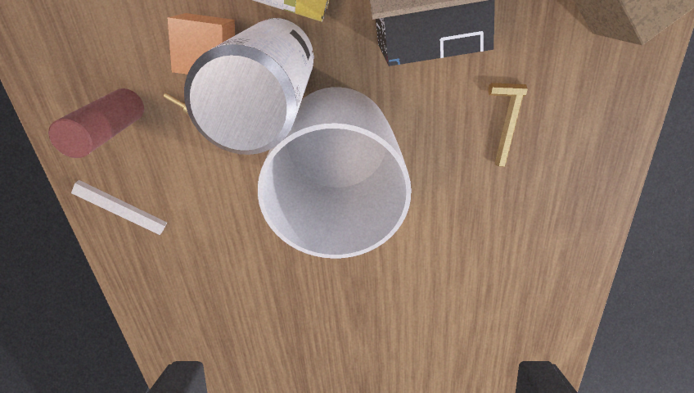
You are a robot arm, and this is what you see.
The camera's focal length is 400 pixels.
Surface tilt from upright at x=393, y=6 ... 49 degrees
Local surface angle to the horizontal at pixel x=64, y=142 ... 0 degrees
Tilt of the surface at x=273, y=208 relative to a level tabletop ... 90 degrees
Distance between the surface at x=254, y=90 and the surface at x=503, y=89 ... 0.209 meters
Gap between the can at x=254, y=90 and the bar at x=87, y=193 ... 0.163 meters
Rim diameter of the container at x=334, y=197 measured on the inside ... 0.089 meters
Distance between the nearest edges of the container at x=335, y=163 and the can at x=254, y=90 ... 0.006 meters
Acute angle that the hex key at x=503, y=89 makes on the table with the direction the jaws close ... 86 degrees
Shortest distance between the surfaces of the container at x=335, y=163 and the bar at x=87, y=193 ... 0.135 meters
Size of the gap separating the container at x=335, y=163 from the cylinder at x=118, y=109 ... 0.110 meters
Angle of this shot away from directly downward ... 29 degrees
